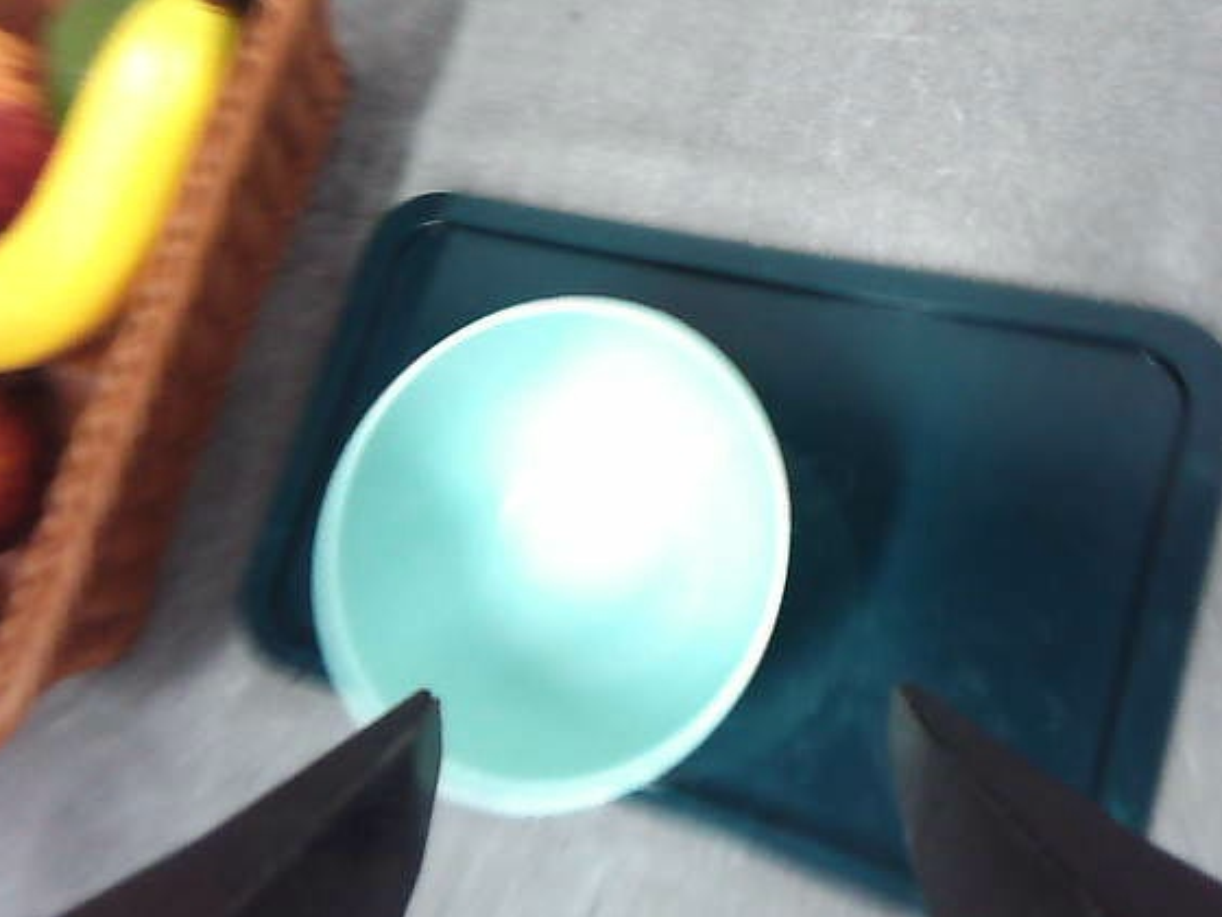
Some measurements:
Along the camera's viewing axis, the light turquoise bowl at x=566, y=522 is 29.5cm out.
